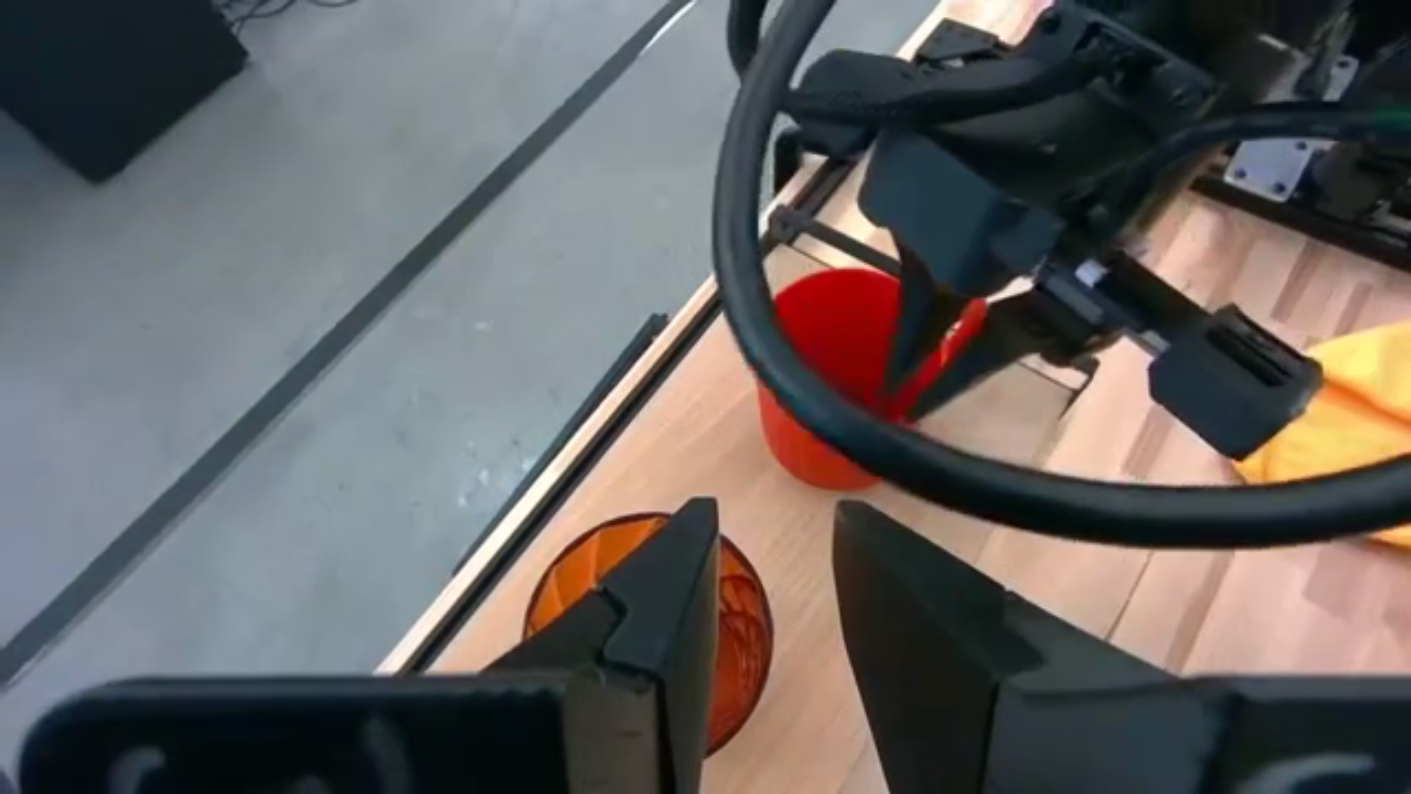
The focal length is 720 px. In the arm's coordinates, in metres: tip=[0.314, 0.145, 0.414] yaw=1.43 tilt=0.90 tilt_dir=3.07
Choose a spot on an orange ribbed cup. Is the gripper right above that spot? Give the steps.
Orange ribbed cup: pixel (741, 653)
Going straight down, the gripper lands at: (781, 740)
Gap right in the image ≈ -0.014 m
Gap up in the image ≈ 0.018 m
Image right, in the arm's axes = (cos(yaw), sin(yaw)) = (cos(1.43), sin(1.43)) = (0.140, 0.990)
Image up, in the arm's axes = (-sin(yaw), cos(yaw)) = (-0.990, 0.140)
Move = gap right × image right + gap up × image up = -0.014 × (0.140, 0.990) + 0.018 × (-0.990, 0.140) = (-0.020, -0.011) m
New position = tip + move = (0.314, 0.145) + (-0.020, -0.011) = (0.294, 0.134) m
Length of the move = √((-0.020)² + (-0.011)²) = 0.023 m
Lined up (within 0.02 m)? 0.023 ≥ 0.02, so no
